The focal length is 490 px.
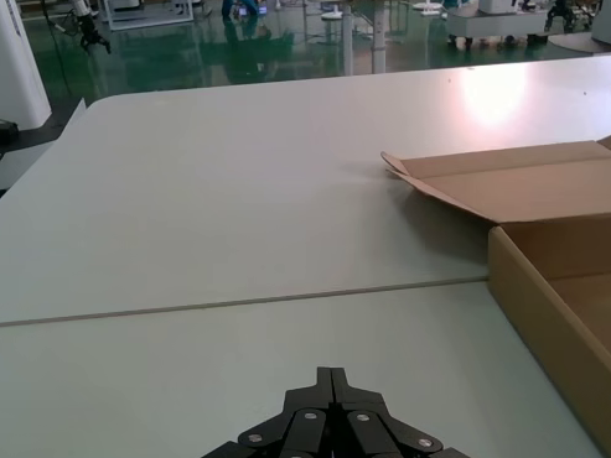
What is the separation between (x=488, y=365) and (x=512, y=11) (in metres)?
3.987

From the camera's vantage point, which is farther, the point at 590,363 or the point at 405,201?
the point at 405,201

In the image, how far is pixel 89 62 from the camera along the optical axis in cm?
386.5

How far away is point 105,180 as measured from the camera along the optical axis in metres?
0.569

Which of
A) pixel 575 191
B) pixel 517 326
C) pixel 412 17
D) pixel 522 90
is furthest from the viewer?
pixel 412 17

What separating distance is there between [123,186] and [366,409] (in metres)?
0.487

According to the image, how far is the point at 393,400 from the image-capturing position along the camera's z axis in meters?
0.295

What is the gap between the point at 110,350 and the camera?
341 millimetres

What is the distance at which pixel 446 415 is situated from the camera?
0.283 m

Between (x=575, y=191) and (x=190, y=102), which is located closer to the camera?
(x=575, y=191)

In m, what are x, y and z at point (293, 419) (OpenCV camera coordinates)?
(-0.003, 0.047, 0.124)

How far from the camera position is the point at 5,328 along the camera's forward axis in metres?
0.365

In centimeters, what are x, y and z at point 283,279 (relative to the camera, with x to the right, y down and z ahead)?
(-1.8, 4.0, 39.7)

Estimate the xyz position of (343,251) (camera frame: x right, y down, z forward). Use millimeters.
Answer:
(33, 19, 423)

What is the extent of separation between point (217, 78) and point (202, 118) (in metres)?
2.857

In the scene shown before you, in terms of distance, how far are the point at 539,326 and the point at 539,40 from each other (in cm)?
401.4

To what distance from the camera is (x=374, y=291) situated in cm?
37.7

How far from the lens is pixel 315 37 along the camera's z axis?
13.752 ft

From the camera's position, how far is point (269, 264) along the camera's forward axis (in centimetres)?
41.4

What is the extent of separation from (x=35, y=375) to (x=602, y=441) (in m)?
0.338

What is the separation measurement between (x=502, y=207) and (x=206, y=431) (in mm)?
304

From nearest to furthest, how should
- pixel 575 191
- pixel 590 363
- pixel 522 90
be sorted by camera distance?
pixel 590 363, pixel 575 191, pixel 522 90

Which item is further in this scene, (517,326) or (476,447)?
(517,326)
